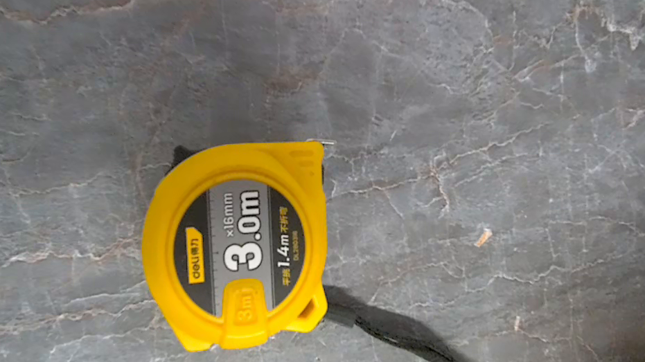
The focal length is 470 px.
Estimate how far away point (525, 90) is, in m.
0.19
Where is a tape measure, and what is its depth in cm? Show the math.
Pixel: (235, 222)
Edges: (142, 250), (325, 243)
Size in pixels = √((325 − 142)² + (250 − 243)²) = 183 px
Real size ≈ 5.6 cm
Distance = focal length × real size ÷ size in pixels = 470 × 5.6 ÷ 183 = 14.4 cm
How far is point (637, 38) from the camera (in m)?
0.20
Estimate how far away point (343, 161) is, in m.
0.18
